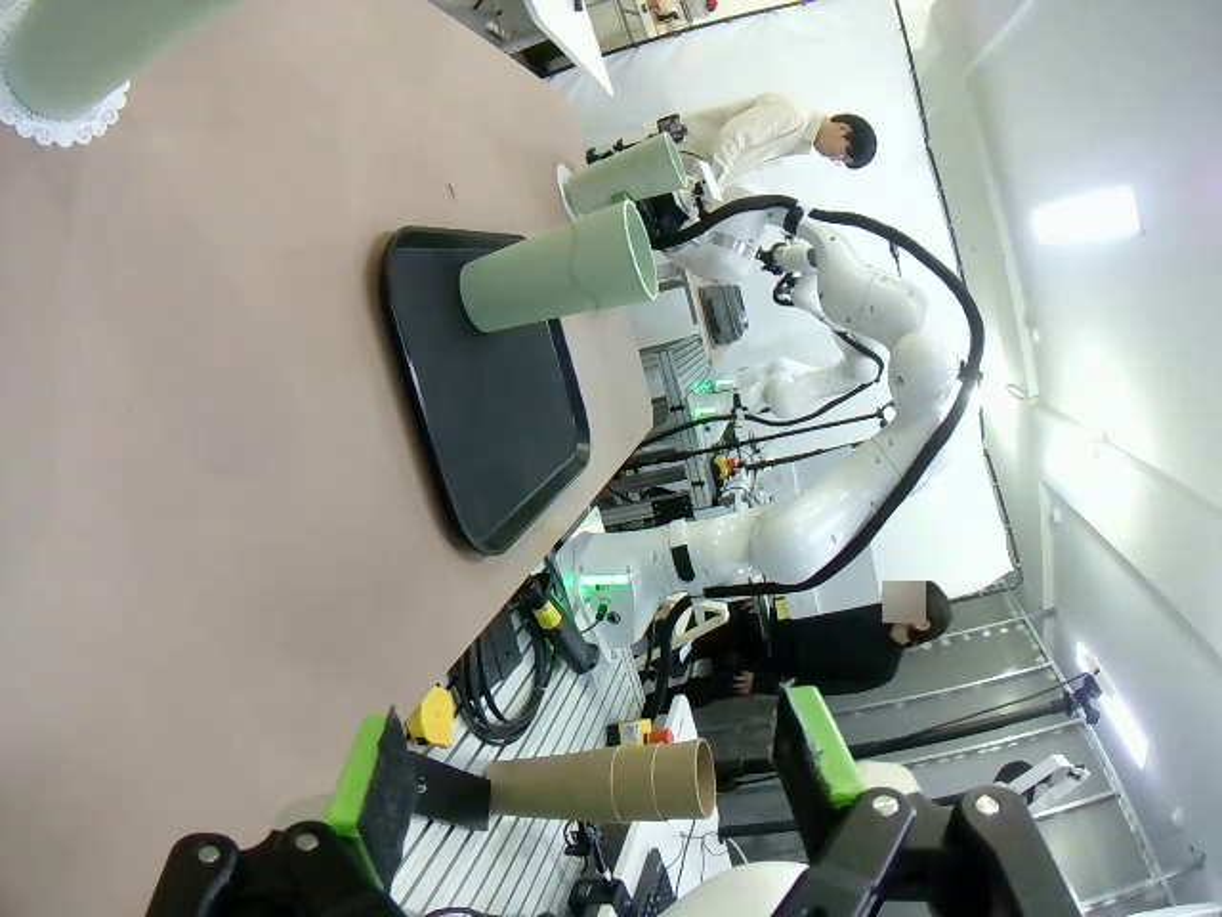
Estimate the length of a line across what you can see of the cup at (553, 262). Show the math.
Actual size ≈ 6.8 cm
Endpoints: (547, 234), (565, 314)
Size in the image = sqrt((565 - 547)^2 + (314 - 234)^2) = 82 px
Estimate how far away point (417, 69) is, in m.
0.570
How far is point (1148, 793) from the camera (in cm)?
254.9
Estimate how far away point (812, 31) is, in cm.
246.6
